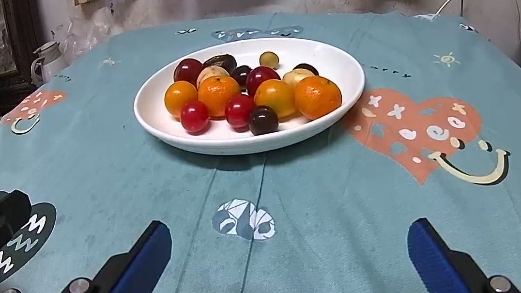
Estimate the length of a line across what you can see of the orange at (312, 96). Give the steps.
Physical span: about 4.2 cm
Opposite edges: (295, 106), (336, 85)
Span in the image = sqrt((336 - 295)^2 + (106 - 85)^2) = 46 px
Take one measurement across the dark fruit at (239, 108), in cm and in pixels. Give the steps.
Physical span: about 3.3 cm
Opposite edges: (233, 127), (245, 94)
Span in the image = sqrt((245 - 233)^2 + (127 - 94)^2) = 35 px
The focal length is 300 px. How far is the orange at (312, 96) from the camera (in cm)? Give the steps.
Depth = focal length * physical span / span in the image = 300 * 4.2 / 46 = 27.4 cm
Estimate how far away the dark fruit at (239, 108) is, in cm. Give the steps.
Depth = focal length * physical span / span in the image = 300 * 3.3 / 35 = 28.3 cm
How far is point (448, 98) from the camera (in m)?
0.301
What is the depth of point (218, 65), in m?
0.368
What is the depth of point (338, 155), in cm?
25.2
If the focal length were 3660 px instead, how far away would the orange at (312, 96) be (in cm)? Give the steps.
Depth = focal length * physical span / span in the image = 3660 * 4.2 / 46 = 334.2 cm
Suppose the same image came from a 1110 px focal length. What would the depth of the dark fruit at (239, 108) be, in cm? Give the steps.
Depth = focal length * physical span / span in the image = 1110 * 3.3 / 35 = 104.7 cm
